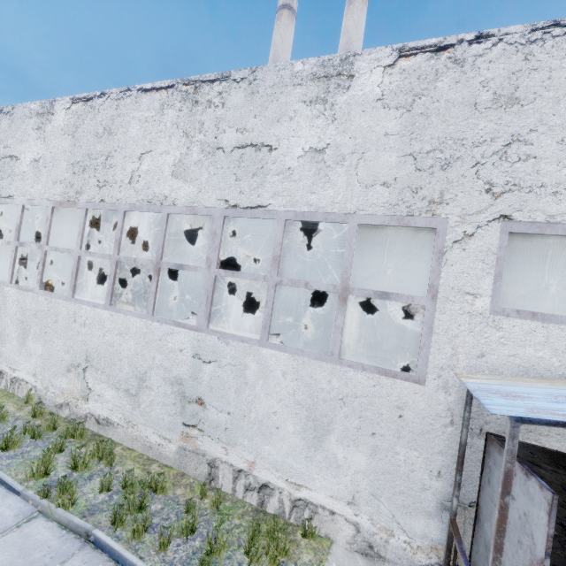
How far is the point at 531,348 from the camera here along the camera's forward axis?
373cm

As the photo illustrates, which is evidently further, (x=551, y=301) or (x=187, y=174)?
(x=551, y=301)

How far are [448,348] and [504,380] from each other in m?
0.71

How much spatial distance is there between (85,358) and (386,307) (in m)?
19.4

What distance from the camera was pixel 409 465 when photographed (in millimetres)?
4137

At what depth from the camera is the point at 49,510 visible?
406 centimetres

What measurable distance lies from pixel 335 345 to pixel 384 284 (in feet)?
60.0

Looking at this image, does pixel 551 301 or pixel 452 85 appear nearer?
pixel 452 85

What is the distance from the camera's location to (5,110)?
27.9ft

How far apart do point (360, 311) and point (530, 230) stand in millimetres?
18660

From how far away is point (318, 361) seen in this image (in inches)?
185

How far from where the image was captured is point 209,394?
5395mm

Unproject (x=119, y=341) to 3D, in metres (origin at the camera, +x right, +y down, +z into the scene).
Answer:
(-3.62, 1.31, 6.29)

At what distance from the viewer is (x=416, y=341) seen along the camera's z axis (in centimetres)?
2055

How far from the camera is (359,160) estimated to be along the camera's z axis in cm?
469

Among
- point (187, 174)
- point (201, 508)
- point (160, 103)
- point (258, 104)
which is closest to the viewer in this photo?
point (201, 508)

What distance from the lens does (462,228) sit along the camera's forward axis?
4.10 meters

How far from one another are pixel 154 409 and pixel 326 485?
144 inches

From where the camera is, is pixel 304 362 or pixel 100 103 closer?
pixel 304 362

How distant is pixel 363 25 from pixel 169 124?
29026 mm

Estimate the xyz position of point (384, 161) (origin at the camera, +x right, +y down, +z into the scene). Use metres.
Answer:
(1.63, -1.95, 4.55)

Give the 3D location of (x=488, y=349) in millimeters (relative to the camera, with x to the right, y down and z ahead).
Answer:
(2830, 919, 3895)

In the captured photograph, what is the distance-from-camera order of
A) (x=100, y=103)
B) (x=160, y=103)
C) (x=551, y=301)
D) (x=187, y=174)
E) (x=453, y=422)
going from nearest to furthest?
1. (x=453, y=422)
2. (x=187, y=174)
3. (x=160, y=103)
4. (x=100, y=103)
5. (x=551, y=301)
